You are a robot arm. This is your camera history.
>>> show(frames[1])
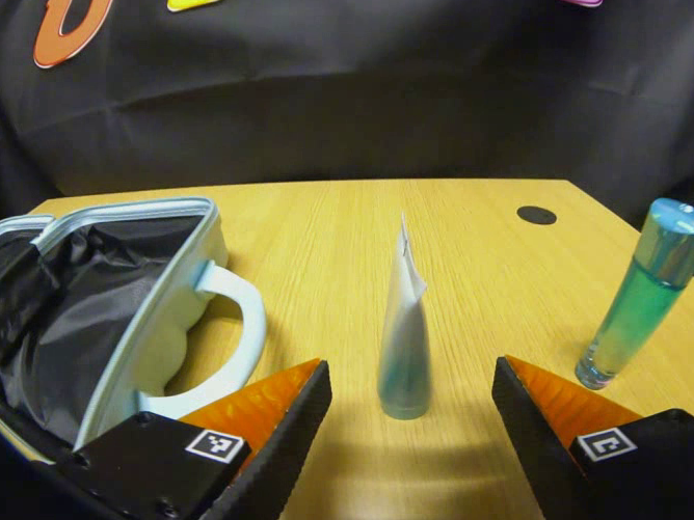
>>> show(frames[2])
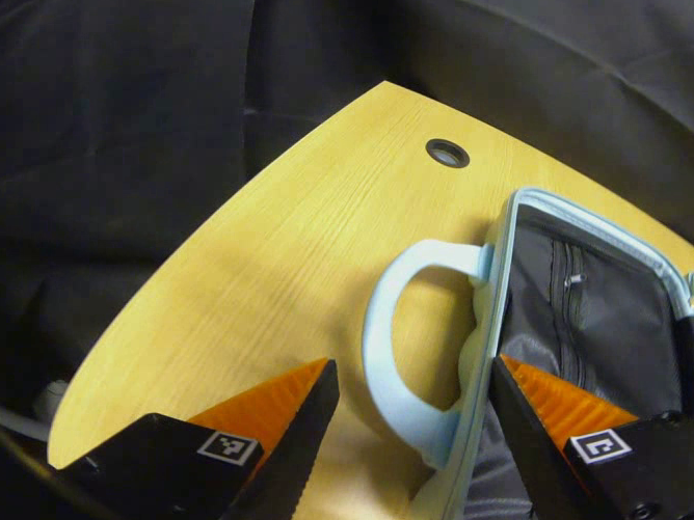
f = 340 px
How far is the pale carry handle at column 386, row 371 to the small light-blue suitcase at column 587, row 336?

0.151 m.

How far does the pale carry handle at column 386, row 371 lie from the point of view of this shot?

0.137 m.

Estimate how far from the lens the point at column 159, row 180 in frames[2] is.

0.469 m.

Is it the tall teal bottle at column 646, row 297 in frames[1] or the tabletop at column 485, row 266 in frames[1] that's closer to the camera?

The tall teal bottle.

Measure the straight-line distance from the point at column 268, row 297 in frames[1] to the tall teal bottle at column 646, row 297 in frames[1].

0.273 m.

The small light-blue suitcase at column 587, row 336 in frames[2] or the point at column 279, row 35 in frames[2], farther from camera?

The point at column 279, row 35 in frames[2].

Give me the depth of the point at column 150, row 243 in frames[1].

0.298 m.

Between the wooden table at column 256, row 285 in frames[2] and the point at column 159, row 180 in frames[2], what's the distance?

0.409 m.

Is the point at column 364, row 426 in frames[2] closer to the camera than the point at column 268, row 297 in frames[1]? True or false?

True.

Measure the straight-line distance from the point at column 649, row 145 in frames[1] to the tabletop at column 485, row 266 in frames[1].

0.482 m.

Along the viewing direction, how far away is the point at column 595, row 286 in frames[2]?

0.205 m.

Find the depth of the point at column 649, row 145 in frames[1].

0.373 m.

